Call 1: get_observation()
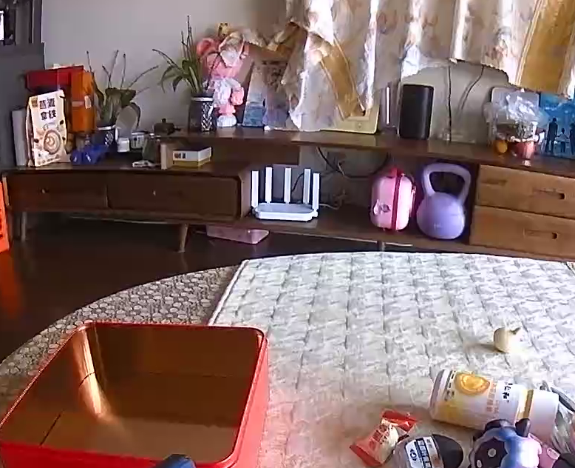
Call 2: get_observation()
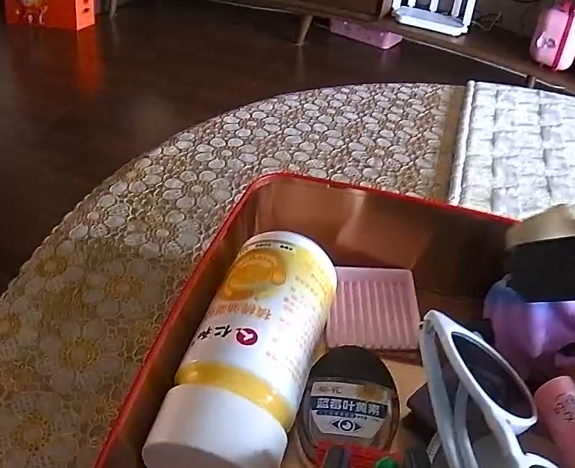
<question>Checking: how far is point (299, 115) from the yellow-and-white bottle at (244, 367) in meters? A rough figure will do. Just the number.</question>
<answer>0.3</answer>
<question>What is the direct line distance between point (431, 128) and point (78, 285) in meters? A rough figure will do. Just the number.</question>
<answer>0.3</answer>
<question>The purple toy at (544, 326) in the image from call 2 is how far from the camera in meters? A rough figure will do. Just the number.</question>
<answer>0.2</answer>
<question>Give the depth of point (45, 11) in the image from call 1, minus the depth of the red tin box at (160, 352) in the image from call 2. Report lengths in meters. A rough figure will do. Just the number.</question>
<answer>2.2</answer>
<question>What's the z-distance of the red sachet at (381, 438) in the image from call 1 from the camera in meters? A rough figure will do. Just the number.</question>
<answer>0.4</answer>
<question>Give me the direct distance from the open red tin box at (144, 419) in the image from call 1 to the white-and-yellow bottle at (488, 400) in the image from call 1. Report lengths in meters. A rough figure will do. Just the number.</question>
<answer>0.3</answer>
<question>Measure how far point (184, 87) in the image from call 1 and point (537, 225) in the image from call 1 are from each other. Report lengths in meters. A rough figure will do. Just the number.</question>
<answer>1.5</answer>
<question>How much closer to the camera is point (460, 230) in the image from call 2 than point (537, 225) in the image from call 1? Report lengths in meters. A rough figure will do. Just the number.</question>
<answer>1.6</answer>
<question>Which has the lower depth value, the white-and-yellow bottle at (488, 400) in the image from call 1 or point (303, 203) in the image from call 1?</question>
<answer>white-and-yellow bottle at (488, 400) in the image from call 1</answer>
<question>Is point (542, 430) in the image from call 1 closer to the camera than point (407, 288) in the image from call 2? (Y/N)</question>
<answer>N</answer>
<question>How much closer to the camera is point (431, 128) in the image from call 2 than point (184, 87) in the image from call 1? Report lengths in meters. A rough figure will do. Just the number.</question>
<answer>1.9</answer>
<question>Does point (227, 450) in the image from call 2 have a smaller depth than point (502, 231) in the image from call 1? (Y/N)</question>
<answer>Y</answer>
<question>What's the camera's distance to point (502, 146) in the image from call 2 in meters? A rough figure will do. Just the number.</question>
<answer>0.4</answer>
